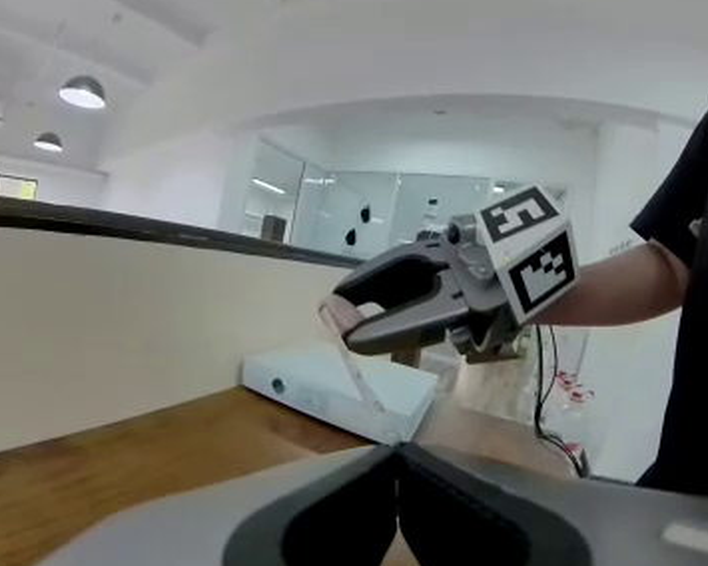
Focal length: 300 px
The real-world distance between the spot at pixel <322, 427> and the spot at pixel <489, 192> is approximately 3.65 m.
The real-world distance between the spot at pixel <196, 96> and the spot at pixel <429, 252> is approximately 4.23 m.
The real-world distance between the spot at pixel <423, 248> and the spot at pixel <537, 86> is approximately 1.91 m.
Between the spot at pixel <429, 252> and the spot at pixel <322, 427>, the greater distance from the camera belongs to the spot at pixel <322, 427>.
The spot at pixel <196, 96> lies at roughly 3.23 m from the camera.
